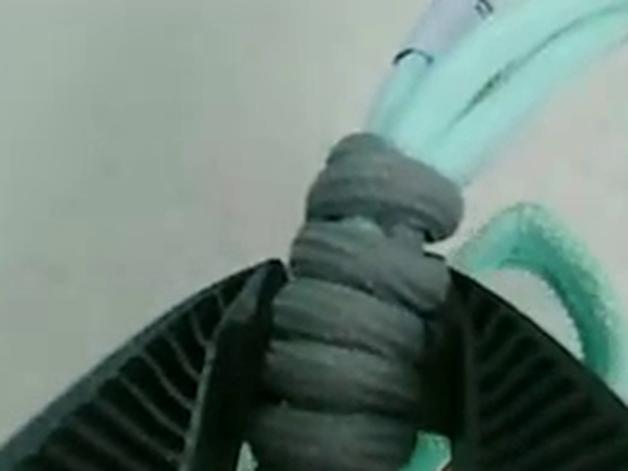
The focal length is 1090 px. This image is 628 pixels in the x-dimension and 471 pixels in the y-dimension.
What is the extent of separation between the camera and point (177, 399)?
0.114 meters

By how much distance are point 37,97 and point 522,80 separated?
10.85 inches

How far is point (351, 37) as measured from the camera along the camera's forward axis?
0.358 metres

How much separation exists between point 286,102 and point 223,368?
0.802 ft

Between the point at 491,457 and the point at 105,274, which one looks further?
the point at 105,274

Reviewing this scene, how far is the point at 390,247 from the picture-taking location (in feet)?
0.442

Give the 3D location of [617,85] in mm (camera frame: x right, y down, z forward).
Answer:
(94, -46, 330)

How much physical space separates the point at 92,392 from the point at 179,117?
10.49 inches

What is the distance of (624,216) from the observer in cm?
32.5

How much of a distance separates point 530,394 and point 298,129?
25.1cm

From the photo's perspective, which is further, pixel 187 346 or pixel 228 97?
pixel 228 97

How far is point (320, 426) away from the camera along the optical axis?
0.130 metres

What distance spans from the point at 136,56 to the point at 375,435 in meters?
0.273

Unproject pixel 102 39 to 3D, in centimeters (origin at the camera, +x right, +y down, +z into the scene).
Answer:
(-7.5, -6.9, 38.6)

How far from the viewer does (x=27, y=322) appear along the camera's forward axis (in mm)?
378

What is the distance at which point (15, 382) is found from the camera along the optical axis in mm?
376

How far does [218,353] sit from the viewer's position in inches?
4.87

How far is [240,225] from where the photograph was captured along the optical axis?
0.360 meters

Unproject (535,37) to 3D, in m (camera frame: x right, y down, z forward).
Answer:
(0.030, -0.027, 0.146)

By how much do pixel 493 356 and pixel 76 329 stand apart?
268 millimetres
